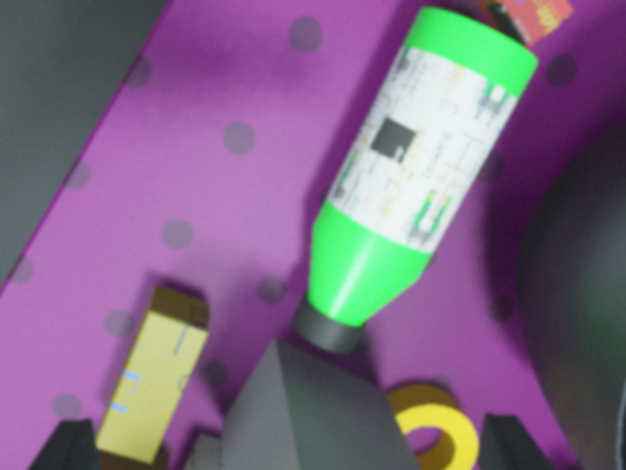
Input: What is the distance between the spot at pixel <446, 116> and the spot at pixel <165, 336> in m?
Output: roughly 0.140 m
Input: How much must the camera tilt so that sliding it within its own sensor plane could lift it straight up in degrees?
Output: roughly 71 deg
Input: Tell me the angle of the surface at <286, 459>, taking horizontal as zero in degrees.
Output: roughly 90 deg
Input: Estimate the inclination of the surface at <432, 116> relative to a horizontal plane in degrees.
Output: roughly 23 deg
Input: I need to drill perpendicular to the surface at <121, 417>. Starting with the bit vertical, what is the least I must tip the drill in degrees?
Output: roughly 1 deg
